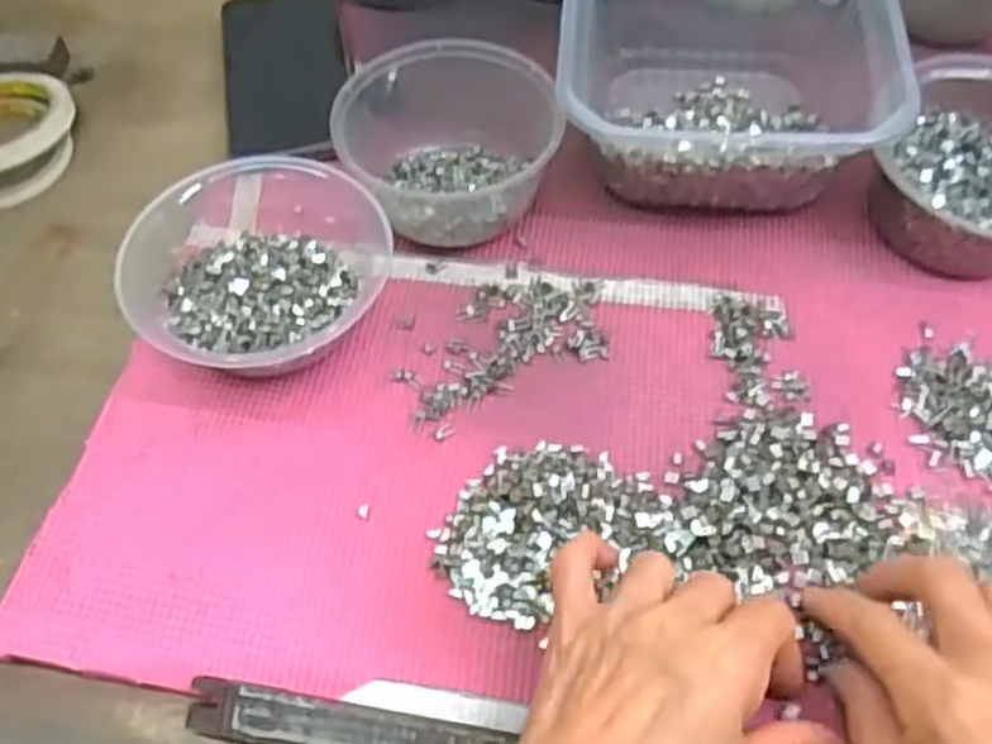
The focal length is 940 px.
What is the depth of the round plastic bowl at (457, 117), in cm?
49.7
